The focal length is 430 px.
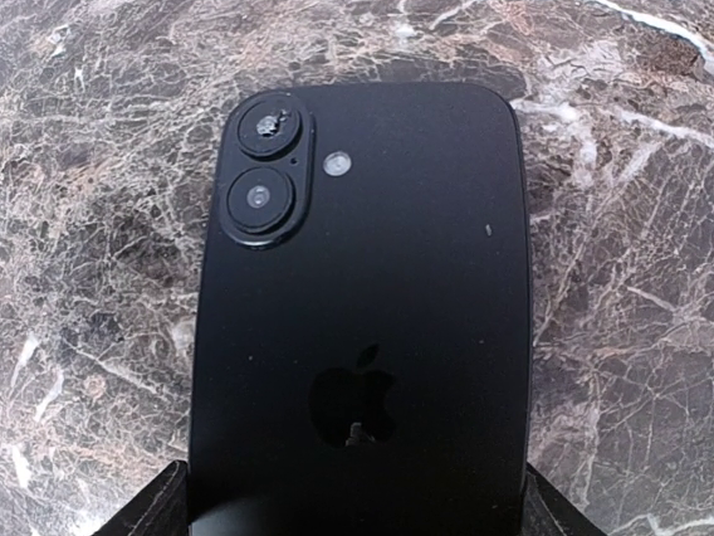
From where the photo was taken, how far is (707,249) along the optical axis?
0.098m

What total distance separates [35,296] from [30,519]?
83 mm

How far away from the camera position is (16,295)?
11.4 cm

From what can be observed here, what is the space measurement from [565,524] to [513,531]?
0.018 metres

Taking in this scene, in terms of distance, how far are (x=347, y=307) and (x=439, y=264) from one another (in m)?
0.021

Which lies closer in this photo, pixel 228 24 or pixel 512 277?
pixel 512 277

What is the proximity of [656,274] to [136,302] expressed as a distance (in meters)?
0.145

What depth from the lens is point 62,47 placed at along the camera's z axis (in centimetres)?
12.4

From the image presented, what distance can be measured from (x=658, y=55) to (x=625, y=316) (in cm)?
8.6

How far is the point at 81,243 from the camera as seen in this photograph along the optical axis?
4.46 inches

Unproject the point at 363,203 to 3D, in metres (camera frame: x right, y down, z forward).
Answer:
(0.001, -0.014, 0.091)

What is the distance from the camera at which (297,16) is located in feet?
0.378

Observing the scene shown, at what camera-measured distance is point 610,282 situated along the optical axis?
100mm

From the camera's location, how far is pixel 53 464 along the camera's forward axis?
10.7 cm

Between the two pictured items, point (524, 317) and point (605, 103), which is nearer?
point (524, 317)

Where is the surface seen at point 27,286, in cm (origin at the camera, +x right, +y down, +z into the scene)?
(-10.9, 0.6, 11.4)

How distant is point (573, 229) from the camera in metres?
0.102

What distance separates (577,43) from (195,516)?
16.6cm

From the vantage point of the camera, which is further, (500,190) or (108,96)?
(108,96)

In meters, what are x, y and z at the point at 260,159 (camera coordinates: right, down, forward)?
(-0.022, -0.025, 0.094)

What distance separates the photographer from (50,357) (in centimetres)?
11.1
